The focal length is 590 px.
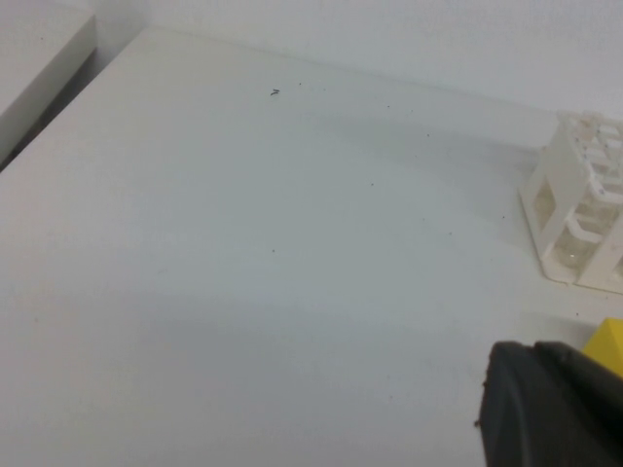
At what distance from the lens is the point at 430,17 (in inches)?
23.80

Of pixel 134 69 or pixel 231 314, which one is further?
pixel 134 69

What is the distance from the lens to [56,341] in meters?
0.302

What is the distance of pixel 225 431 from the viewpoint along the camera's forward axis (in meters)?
0.274

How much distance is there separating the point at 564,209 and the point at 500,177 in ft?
0.360

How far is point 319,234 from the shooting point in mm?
402

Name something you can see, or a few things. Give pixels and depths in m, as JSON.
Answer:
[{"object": "rack", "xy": [578, 223], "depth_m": 0.397}]

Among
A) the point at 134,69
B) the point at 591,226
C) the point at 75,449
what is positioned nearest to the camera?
the point at 75,449

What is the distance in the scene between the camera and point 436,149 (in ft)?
1.730

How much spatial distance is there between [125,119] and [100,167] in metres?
0.080

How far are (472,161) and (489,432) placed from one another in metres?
0.435

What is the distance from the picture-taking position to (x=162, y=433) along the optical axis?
0.268 m

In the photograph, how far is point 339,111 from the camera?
0.559 metres

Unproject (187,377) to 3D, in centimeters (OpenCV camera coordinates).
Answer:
(-5.8, 6.8, 29.4)

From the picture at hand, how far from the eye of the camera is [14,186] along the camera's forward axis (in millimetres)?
400

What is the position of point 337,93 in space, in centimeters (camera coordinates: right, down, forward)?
(3.2, -14.8, 59.0)

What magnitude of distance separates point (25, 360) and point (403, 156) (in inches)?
13.31

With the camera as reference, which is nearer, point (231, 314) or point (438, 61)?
point (231, 314)
